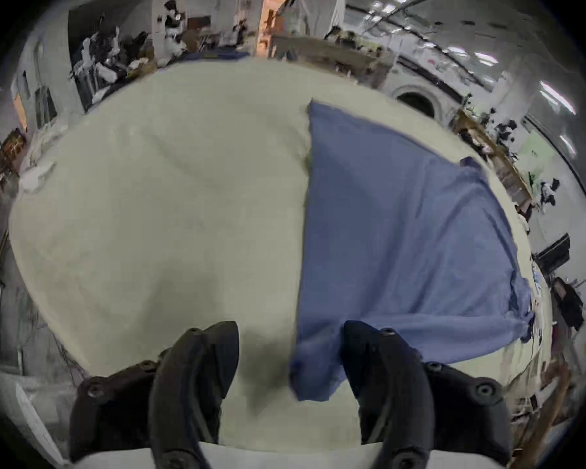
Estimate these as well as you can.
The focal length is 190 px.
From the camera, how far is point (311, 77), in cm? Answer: I'd say 47.3 centimetres.
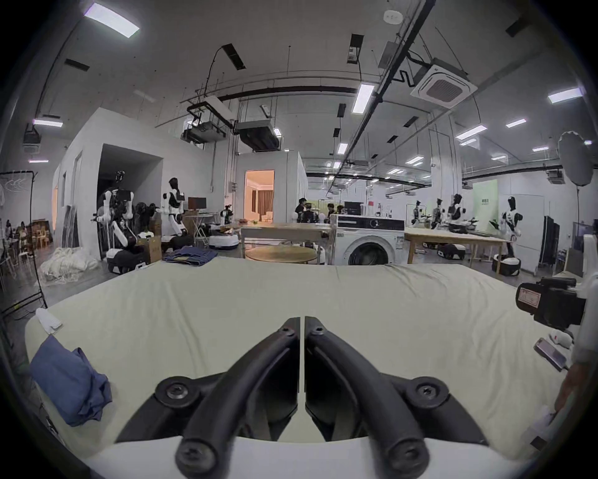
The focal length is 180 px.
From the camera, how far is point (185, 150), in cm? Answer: I'd say 434.9 centimetres.
